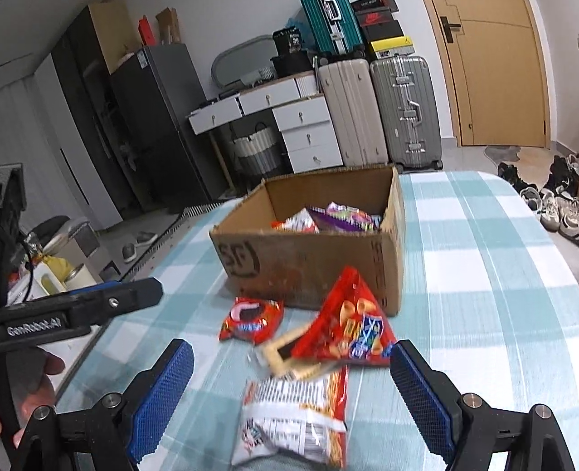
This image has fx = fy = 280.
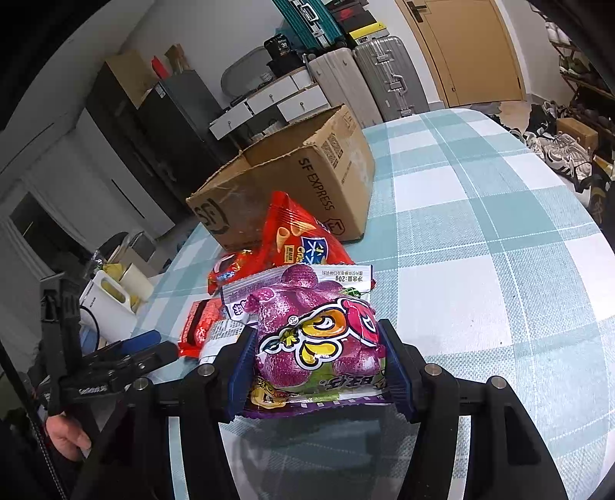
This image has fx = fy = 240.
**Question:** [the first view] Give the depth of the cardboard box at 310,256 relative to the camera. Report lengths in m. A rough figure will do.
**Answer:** 0.3 m

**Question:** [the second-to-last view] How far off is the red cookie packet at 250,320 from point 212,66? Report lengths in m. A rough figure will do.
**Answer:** 2.6 m

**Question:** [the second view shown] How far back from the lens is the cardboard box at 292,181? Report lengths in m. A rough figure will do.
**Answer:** 0.2 m

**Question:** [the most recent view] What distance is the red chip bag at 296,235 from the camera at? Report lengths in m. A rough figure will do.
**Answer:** 0.2 m

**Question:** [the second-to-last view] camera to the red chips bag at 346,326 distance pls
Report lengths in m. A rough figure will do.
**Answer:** 0.2 m

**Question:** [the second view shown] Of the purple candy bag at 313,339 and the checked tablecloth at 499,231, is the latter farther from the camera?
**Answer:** Yes

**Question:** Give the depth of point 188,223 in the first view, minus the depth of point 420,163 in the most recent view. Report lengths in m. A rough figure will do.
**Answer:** 2.0 m

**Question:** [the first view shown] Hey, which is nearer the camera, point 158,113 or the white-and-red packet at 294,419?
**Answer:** The white-and-red packet at 294,419

